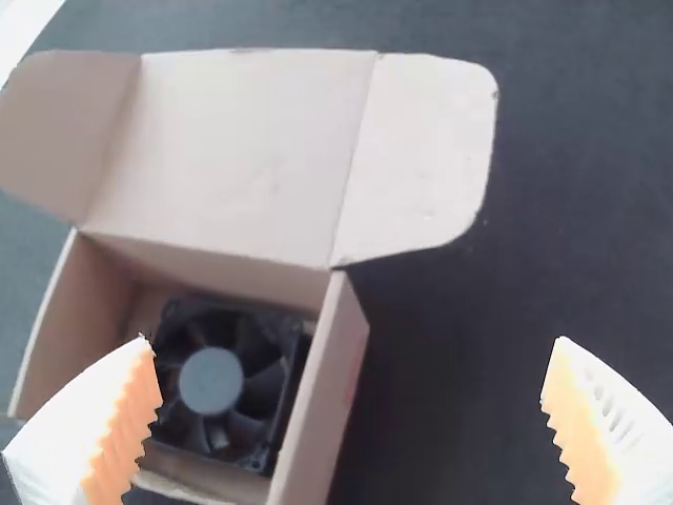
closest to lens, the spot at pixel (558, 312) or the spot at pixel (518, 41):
the spot at pixel (558, 312)
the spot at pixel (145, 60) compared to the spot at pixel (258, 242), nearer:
the spot at pixel (258, 242)
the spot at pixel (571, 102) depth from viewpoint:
0.404 metres
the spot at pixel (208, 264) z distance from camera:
0.313 metres
